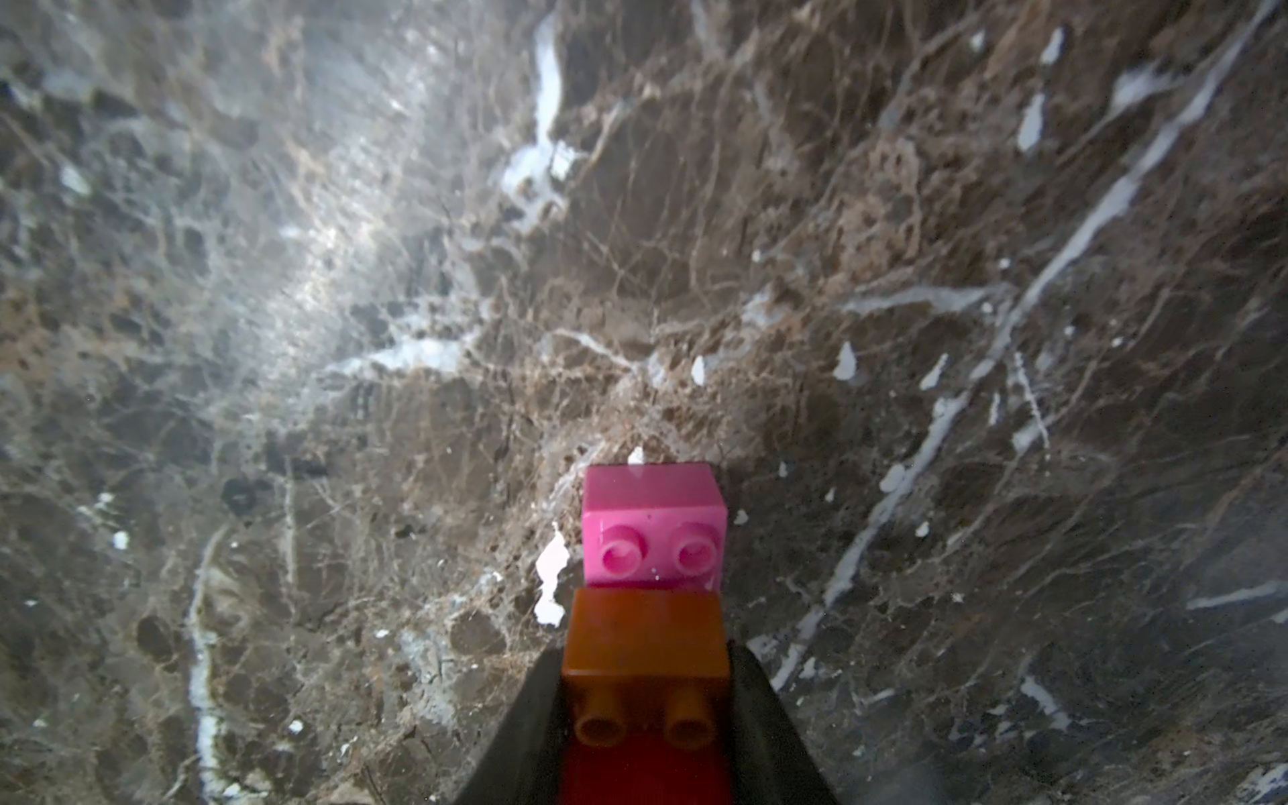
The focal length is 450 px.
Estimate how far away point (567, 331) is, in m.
0.10
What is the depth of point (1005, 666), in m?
0.15
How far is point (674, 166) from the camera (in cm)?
8.9
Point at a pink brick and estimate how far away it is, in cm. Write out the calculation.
Location: (655, 515)
Opposite edges: (582, 521), (725, 528)
Span in pixels = sqrt((725 - 582)^2 + (528 - 521)^2) = 143 px
True span ≈ 2.9 cm
Distance from the camera = focal length * true span / span in pixels = 450 * 2.9 / 143 = 9.1 cm
